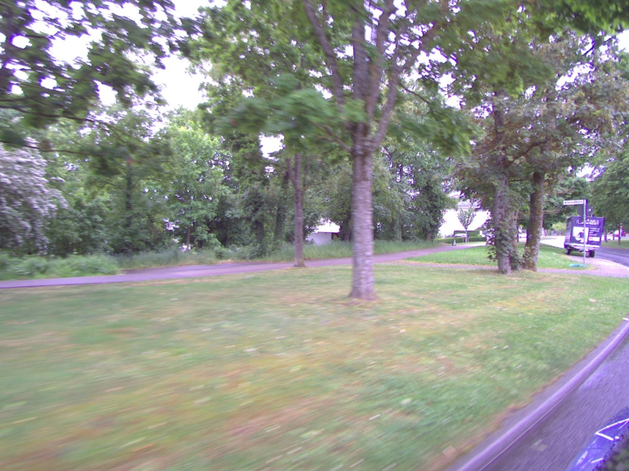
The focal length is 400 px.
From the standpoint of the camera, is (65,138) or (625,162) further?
(625,162)

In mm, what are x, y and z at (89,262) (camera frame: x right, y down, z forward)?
(-8332, 958, 14394)

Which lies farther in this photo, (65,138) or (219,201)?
(219,201)

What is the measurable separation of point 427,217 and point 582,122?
104ft

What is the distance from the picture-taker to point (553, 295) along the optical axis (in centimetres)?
918

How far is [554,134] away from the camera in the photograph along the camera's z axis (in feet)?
38.7

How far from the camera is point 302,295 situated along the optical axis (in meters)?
7.48

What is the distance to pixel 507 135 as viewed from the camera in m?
13.3

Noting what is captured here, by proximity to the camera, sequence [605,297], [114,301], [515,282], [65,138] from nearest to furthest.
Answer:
[114,301], [605,297], [515,282], [65,138]

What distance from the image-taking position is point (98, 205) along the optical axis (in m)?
27.1

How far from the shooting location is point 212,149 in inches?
1250

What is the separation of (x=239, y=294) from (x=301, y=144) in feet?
9.77

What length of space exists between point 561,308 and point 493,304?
53.5 inches

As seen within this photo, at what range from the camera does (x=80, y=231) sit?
25.7 meters

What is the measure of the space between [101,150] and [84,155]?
1.52ft

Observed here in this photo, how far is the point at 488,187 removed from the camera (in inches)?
665

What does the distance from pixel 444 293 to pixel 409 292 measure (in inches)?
28.7

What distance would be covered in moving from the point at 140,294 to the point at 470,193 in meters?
14.2

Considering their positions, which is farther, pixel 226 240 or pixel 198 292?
pixel 226 240

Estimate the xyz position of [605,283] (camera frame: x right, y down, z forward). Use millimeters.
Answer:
(8258, 1327, 12238)

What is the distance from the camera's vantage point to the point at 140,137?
1018 cm

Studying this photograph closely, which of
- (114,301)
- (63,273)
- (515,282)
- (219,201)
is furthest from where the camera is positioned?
(219,201)

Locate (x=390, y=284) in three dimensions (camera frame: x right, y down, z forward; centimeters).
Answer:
(180, 112, 982)
